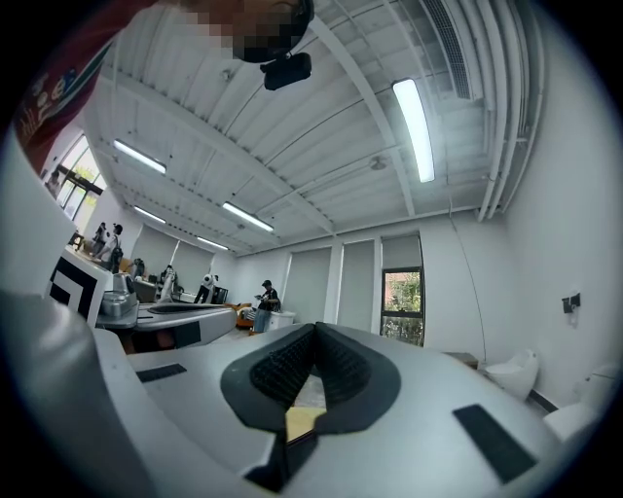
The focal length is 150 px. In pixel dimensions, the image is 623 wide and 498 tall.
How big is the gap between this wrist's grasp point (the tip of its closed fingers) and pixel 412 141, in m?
1.92

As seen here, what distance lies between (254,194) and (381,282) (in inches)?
126.10

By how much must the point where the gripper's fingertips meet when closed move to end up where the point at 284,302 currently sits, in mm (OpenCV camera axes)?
(-886, 1517, 4215)

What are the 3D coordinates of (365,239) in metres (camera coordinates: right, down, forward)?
(1.182, -0.253, 3.266)

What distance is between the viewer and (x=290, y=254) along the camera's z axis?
4.77 m

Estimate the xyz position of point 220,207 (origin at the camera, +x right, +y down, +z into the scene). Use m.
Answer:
(-2.483, -1.148, 3.453)

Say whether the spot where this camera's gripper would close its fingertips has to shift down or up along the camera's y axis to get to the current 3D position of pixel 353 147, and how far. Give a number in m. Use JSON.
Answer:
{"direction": "up", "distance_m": 1.444}

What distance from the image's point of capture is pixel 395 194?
7.670ft

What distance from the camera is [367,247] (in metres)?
3.25

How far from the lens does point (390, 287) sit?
2708mm

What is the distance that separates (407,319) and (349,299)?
4.136 feet

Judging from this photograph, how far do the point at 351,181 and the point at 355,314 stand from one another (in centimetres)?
262.8

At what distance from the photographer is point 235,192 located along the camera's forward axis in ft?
9.37

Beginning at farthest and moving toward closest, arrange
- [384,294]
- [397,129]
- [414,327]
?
[384,294] → [414,327] → [397,129]

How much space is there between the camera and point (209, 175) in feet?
7.94

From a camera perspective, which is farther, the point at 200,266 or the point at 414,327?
the point at 200,266

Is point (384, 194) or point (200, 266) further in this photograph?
point (200, 266)

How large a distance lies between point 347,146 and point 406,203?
140.0cm

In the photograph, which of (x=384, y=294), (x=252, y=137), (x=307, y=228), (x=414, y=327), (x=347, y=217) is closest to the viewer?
(x=252, y=137)

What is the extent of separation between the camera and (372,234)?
318.0 centimetres

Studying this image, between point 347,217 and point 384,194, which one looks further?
point 347,217

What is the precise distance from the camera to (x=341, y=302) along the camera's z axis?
3254 millimetres

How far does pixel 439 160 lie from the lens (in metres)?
1.50

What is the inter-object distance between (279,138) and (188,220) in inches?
190.13

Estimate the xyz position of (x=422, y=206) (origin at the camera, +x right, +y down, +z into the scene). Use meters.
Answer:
(2.079, -0.844, 2.378)

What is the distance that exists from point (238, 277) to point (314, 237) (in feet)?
14.71

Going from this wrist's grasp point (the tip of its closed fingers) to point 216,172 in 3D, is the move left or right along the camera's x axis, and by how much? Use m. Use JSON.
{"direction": "left", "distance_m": 1.872}
